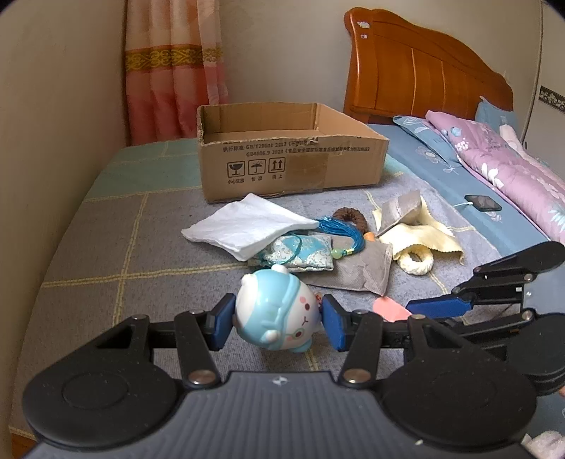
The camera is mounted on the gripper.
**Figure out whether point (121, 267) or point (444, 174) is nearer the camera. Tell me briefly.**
For point (444, 174) versus point (121, 267), closer to the camera is point (121, 267).

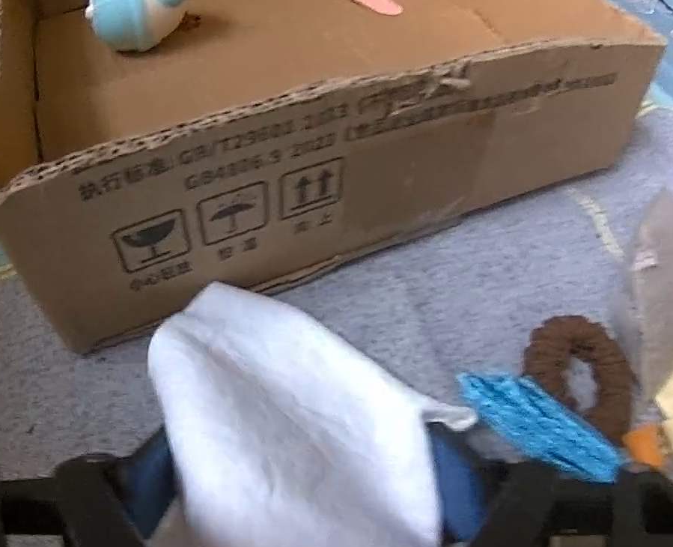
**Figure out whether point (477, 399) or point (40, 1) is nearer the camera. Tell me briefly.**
For point (40, 1) versus point (477, 399), closer to the camera is point (477, 399).

